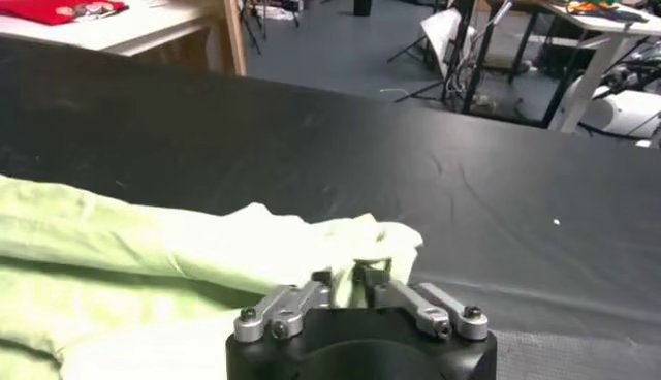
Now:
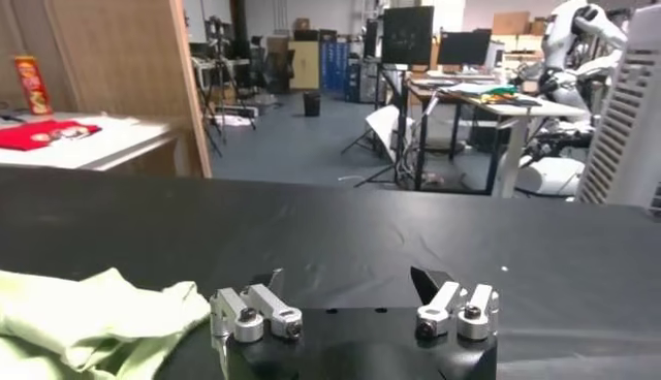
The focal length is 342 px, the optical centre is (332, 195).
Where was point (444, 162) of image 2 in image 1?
[501, 84]
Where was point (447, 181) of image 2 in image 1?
[500, 105]
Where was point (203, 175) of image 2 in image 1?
[235, 71]
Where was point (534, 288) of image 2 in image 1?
[588, 250]
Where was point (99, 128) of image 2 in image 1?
[126, 6]
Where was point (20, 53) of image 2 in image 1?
out of view
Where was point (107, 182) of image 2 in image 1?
[127, 69]
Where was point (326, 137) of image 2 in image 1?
[374, 42]
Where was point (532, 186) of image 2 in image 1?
[599, 122]
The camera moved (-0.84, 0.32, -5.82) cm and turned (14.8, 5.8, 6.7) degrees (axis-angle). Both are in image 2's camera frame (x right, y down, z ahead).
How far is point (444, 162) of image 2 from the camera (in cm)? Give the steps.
Match in image 1: (501, 84)
Lens distortion: small
Corrected for the turn = (501, 84) rotated by (-14.8, -5.8, -6.7) degrees = (445, 163)
Disparity in x = 445 - 444 = 1 px, too small to triangulate
Estimated depth ≈ 320.2 cm
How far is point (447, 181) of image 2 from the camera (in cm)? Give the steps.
Match in image 1: (500, 105)
Lens distortion: small
Corrected for the turn = (500, 105) rotated by (-14.8, -5.8, -6.7) degrees = (448, 182)
Disparity in x = 448 - 447 = 1 px, too small to triangulate
Estimated depth ≈ 279.0 cm
